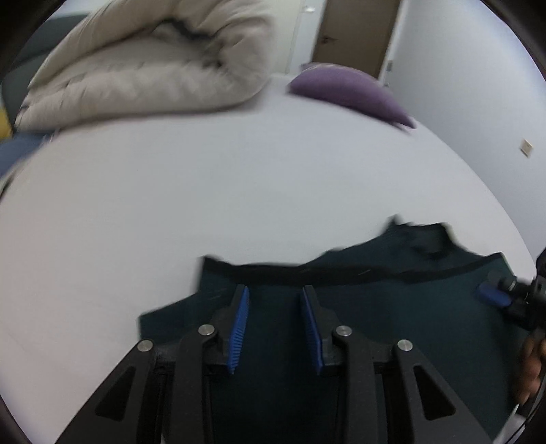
[request] Estimate the real-world distance between the white bed at x=205, y=191 and the spot at pixel x=245, y=65.
[reply] Just about 25.2 cm.
[request] What depth would a depth sensor at the camera report for the dark green fleece garment at x=392, y=307?
[reply] 13.5 cm or so.
[request] distance from camera to the white bed at x=205, y=191?
[reply] About 19.9 cm.
[request] Tell me the distance from the camera to the purple cushion at x=348, y=91.
[reply] 48.9 cm, roughly.
[request] Is the spot at pixel x=243, y=169 further back in the scene than the spot at pixel x=275, y=152? (Y/N)
[reply] N
[request] Tell me the distance from the camera to the spot at pixel x=194, y=165.
[reply] The spot at pixel x=194, y=165 sits about 22.5 cm away.
[request] Depth check: is the spot at pixel x=103, y=327 in front of the spot at pixel x=236, y=71 from the camera's point of view? (Y/N)
[reply] Y
